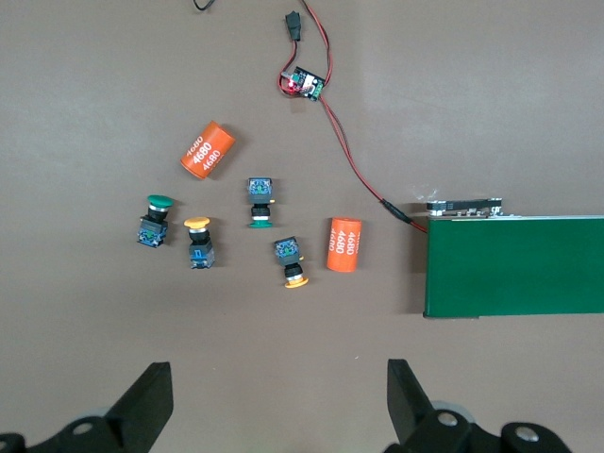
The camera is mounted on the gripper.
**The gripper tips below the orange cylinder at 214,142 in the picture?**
Yes.

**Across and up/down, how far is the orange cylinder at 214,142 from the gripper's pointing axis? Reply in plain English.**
The alignment correction needed for the orange cylinder at 214,142 in gripper coordinates is 123 millimeters left and 159 millimeters up.

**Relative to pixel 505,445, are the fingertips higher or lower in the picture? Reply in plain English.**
In the picture, the fingertips appear higher than pixel 505,445.

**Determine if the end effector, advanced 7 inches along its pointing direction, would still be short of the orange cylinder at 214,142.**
yes

